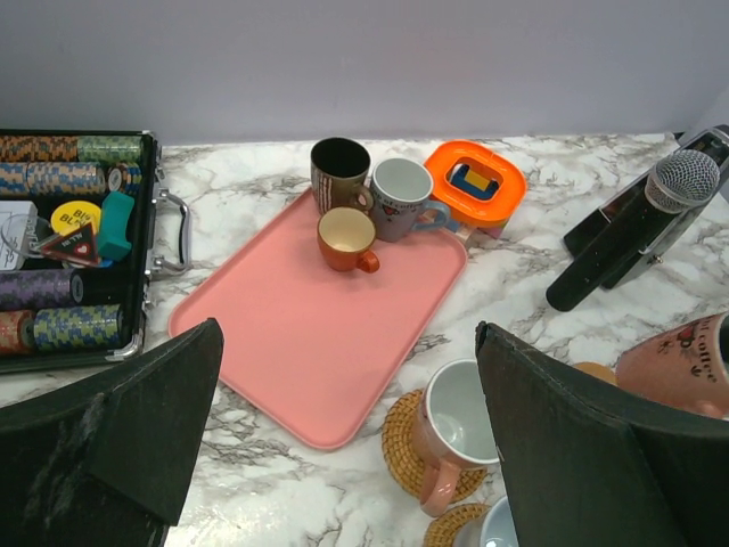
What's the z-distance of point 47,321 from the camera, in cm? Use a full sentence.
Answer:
Point 47,321 has a depth from the camera of 38.8 centimeters.
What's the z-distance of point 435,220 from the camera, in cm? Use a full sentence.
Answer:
Point 435,220 has a depth from the camera of 53.4 centimeters.
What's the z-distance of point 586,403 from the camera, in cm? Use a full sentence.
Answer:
Point 586,403 has a depth from the camera of 8.2 centimeters.
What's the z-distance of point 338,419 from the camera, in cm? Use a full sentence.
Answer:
Point 338,419 has a depth from the camera of 42.8 centimeters.
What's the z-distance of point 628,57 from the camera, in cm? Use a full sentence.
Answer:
Point 628,57 has a depth from the camera of 64.2 centimeters.
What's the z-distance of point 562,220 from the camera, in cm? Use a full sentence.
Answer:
Point 562,220 has a depth from the camera of 63.4 centimeters.
